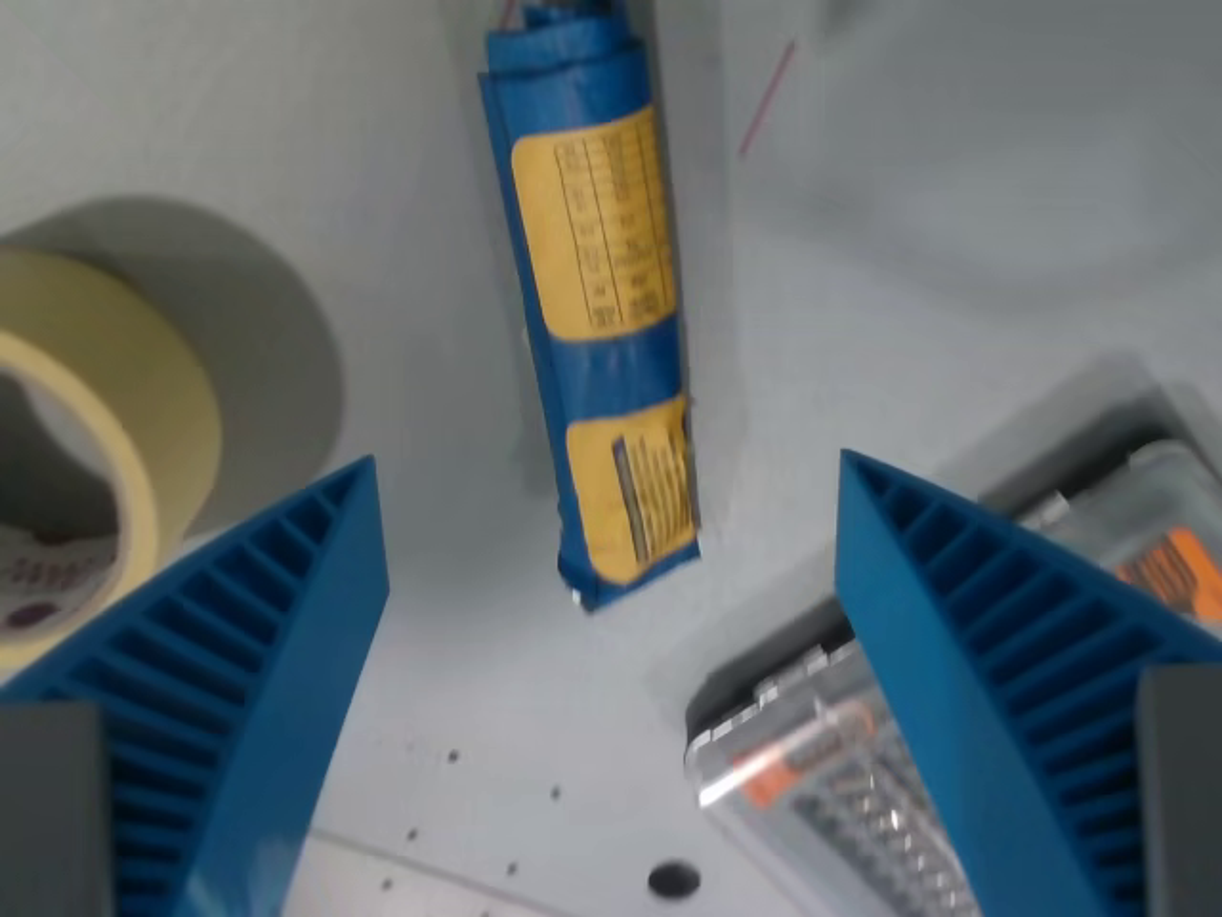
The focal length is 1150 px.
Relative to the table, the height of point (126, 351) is 27 millimetres.
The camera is 296 millimetres above the table.
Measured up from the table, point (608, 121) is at 30 millimetres.
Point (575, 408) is 27 millimetres above the table.
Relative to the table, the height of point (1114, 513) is 18 millimetres.
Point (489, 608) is 0 millimetres above the table.
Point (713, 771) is 17 millimetres above the table.
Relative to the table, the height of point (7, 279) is 25 millimetres.
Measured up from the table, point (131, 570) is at 49 millimetres.
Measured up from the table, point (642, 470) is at 28 millimetres.
